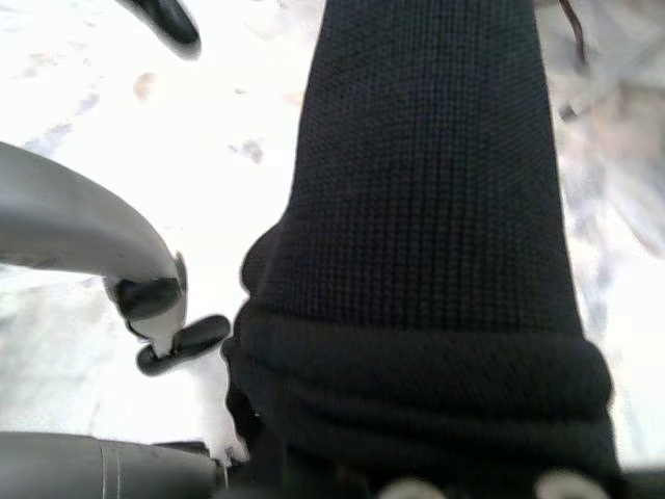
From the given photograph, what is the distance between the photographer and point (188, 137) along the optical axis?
101.6cm

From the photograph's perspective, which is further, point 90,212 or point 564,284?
point 90,212

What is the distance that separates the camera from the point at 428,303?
6.7cm

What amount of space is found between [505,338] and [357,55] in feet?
0.17

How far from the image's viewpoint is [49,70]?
3.623 feet

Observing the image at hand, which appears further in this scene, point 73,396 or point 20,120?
point 20,120

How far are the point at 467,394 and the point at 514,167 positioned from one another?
0.04 meters

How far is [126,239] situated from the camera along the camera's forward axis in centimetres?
39.6

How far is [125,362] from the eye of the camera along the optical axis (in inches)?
30.89

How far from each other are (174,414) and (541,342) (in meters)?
0.80

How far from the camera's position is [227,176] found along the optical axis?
0.97 m

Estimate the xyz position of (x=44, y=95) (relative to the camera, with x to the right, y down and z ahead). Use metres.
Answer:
(-0.741, -0.379, 1.065)

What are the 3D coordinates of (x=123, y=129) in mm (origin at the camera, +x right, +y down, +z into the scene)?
(-518, -280, 1022)

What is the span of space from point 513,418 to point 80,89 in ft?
4.24

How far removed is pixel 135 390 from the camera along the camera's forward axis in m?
0.76

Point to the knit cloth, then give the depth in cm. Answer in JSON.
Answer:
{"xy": [436, 209], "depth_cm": 6.9}

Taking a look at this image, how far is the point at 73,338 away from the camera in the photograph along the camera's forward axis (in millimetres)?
806
